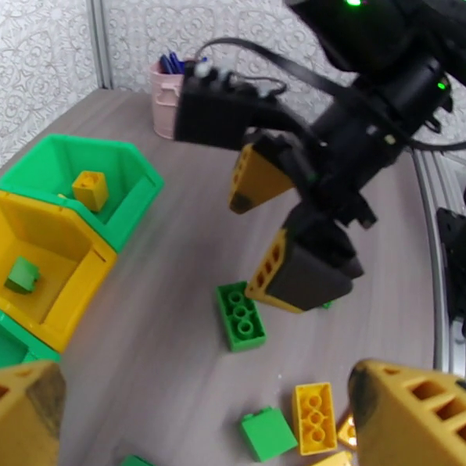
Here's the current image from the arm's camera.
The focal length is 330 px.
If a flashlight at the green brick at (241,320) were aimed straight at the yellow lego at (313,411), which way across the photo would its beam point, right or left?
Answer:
Right
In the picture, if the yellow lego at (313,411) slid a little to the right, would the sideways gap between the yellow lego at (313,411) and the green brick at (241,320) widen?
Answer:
Yes
